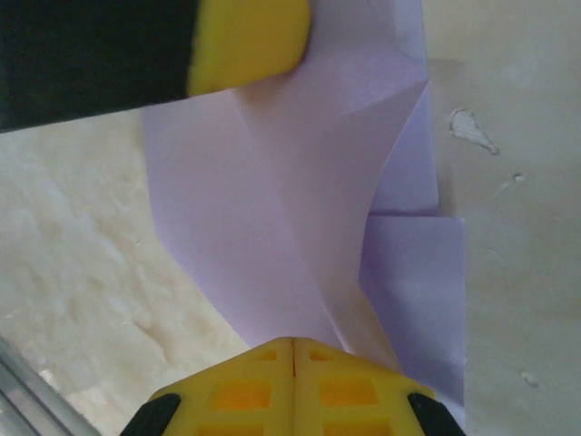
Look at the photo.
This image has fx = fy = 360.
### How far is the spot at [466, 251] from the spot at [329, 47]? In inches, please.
~2.4 inches

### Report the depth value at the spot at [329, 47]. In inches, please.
~3.6 inches

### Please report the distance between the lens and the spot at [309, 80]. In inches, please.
~3.8 inches

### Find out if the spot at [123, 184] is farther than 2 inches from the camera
yes

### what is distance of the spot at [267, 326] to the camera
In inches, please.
~4.7 inches

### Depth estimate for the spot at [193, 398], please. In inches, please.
~2.5 inches

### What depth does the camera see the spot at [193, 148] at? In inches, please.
~4.8 inches

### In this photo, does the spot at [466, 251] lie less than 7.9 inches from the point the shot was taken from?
yes

